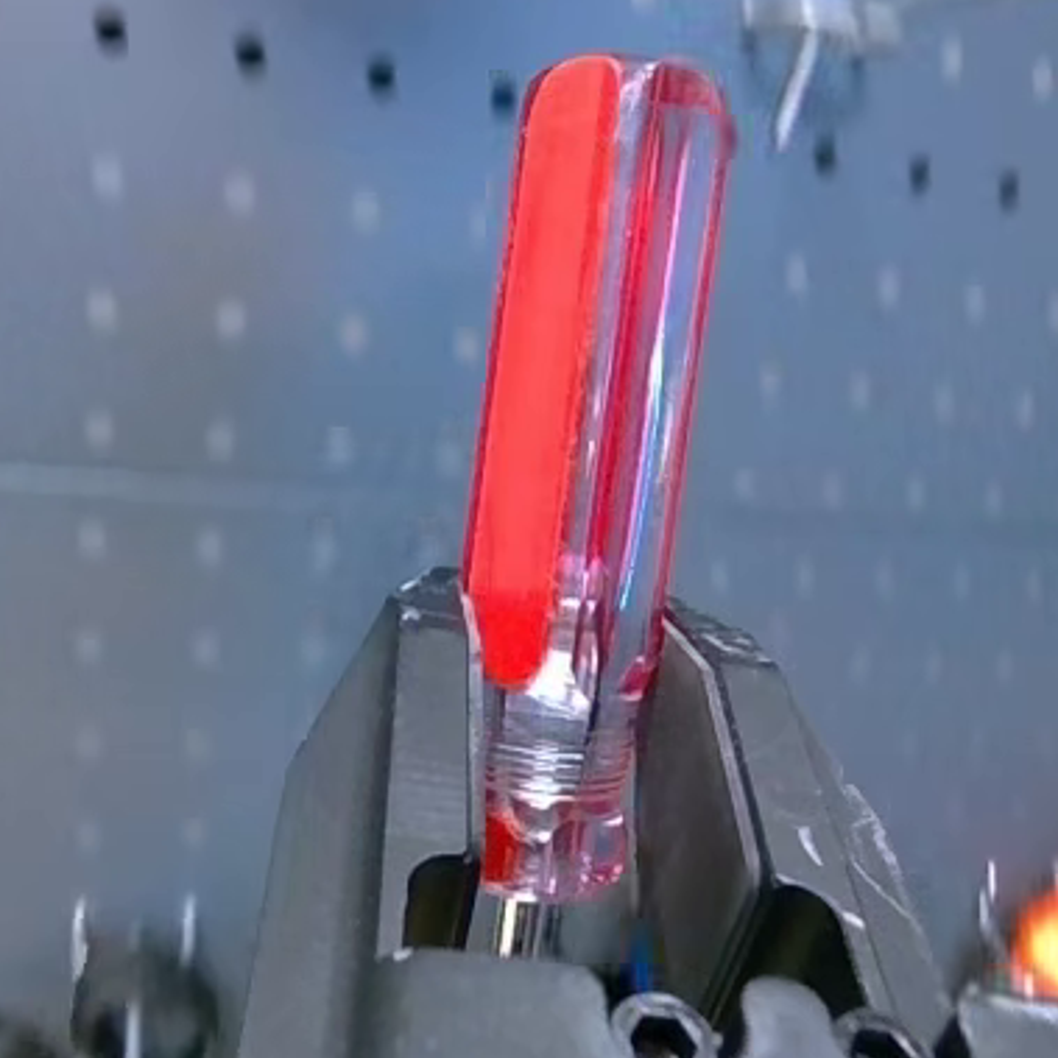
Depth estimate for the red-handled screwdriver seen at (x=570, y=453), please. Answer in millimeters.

112 millimeters

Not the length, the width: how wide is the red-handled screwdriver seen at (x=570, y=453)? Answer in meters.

0.02 meters

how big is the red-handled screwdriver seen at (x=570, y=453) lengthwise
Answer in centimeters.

9 centimeters

